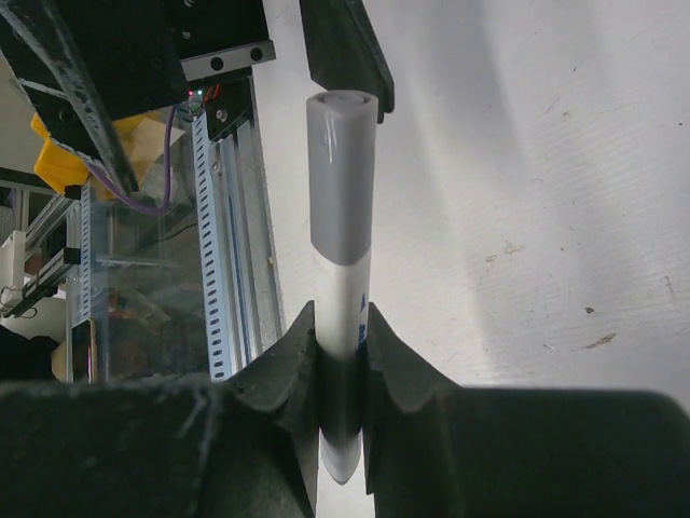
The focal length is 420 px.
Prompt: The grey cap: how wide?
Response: roughly 1 centimeter

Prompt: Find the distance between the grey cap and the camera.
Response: roughly 7 centimeters

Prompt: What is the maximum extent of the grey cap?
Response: roughly 3 centimeters

